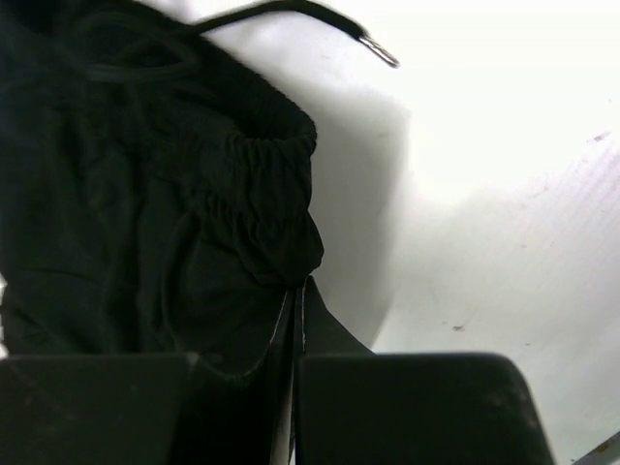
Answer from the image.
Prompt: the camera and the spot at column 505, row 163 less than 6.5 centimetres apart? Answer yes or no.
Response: No

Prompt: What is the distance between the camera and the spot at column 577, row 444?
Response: 18.8 centimetres

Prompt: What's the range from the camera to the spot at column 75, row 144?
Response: 22.0 centimetres

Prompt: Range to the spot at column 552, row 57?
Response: 13.5 centimetres

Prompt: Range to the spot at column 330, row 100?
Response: 17.7 centimetres

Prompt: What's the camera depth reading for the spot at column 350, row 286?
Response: 21.6 centimetres

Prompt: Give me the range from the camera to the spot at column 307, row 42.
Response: 17.1 centimetres

